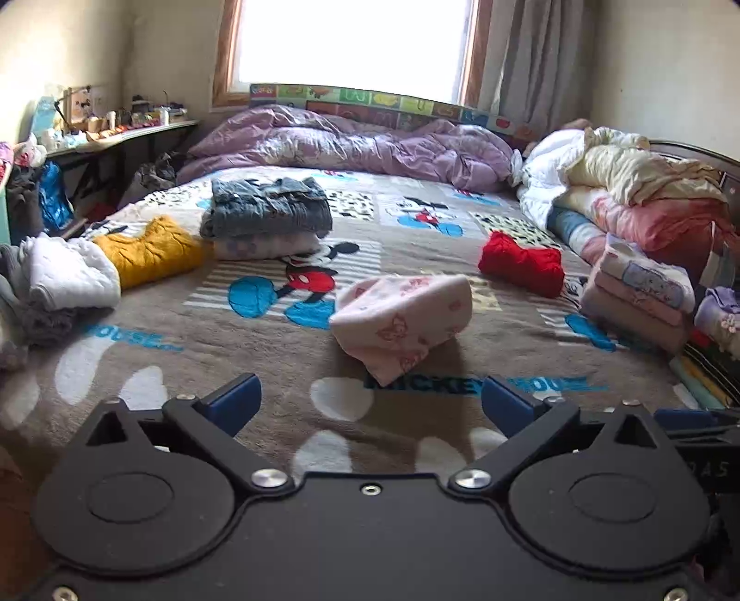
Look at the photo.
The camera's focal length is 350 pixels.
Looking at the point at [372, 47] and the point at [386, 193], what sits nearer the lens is the point at [386, 193].
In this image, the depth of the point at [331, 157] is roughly 1.49m.
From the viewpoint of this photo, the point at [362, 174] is 1.47m away.
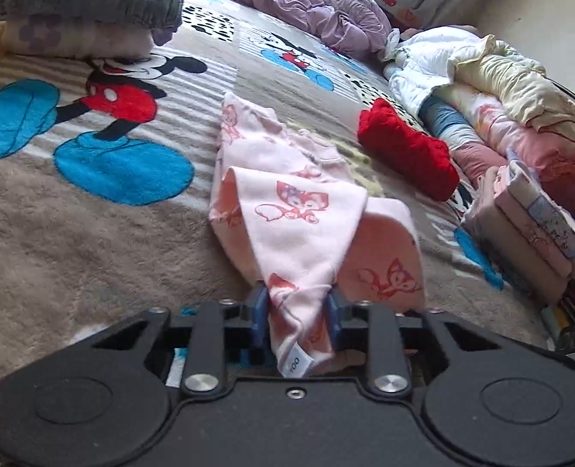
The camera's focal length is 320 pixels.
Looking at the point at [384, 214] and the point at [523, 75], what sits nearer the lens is the point at [384, 214].
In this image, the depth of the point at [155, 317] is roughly 0.09m.
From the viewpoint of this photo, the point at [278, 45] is 0.73m away.
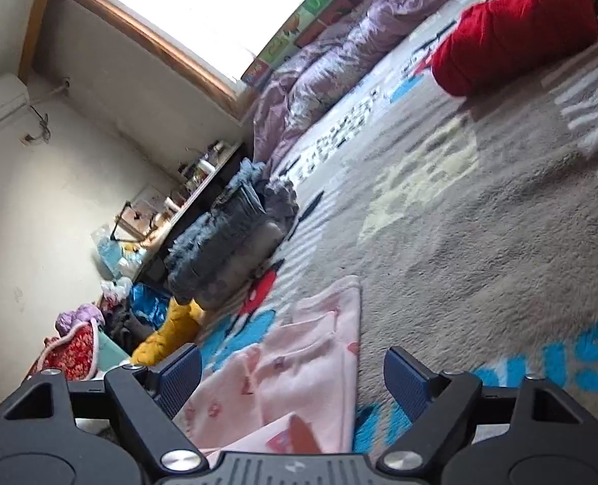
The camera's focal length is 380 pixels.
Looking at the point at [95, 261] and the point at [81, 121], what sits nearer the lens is the point at [95, 261].
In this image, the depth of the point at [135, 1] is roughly 1.78m.
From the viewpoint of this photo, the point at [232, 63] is 1.92m away.
